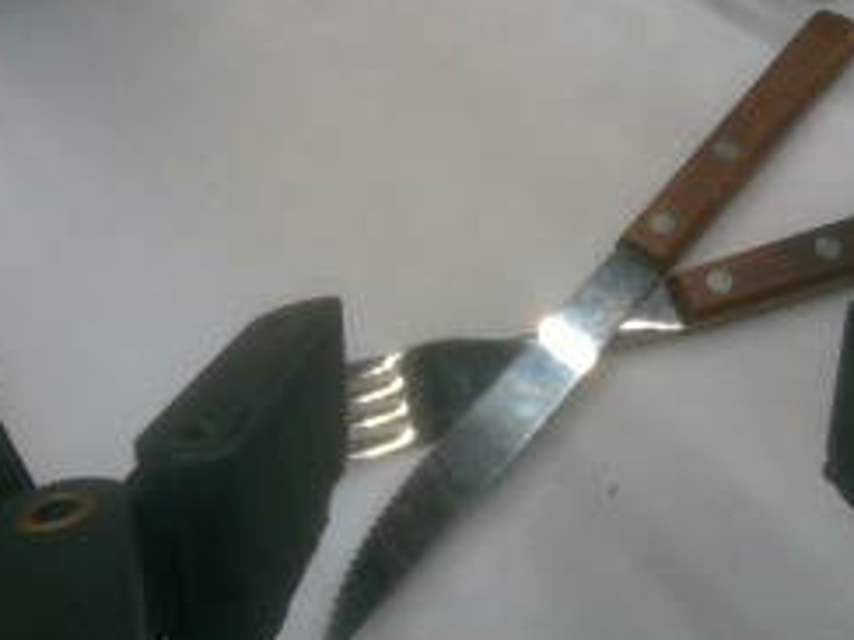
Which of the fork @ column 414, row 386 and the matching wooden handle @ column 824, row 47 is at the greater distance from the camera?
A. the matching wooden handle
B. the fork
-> A.
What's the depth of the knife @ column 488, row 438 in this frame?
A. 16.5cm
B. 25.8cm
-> A.
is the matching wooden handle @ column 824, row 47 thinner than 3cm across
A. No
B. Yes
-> B.
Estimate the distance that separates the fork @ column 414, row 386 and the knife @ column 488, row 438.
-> 2.4cm
